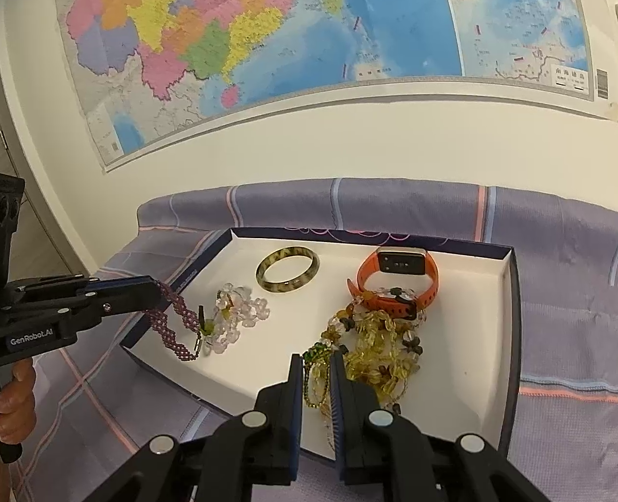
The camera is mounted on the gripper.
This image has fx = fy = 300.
[request] Find the real distance, not the image one, between the surface at (446,174) and the surface at (214,169). Answer in a sentence.
[reply] A straight line from the surface at (446,174) to the surface at (214,169) would be 33.3 centimetres long.
[request] Checking: how far is the surface at (214,169) from my camera right now? Answer in a sentence.
[reply] From the lens, the surface at (214,169) is about 44.0 centimetres away.
[request] From the camera's point of view, how much farther is the surface at (446,174) than the surface at (501,324)? Answer in a sentence.
[reply] Along the viewing axis, the surface at (446,174) lies beyond the surface at (501,324) by 10.3 centimetres.
[request] Find the distance between the surface at (118,494) and the camera. Answer in a sentence.
[reply] In camera coordinates, the surface at (118,494) has a depth of 3.9 centimetres.
[request] Let me know the depth of the surface at (483,313). Answer in a sentence.
[reply] The surface at (483,313) is at a depth of 19.1 centimetres.
[request] What's the range from the camera to the surface at (175,449)? Answer in a sentence.
[reply] The camera depth at the surface at (175,449) is 5.8 centimetres.
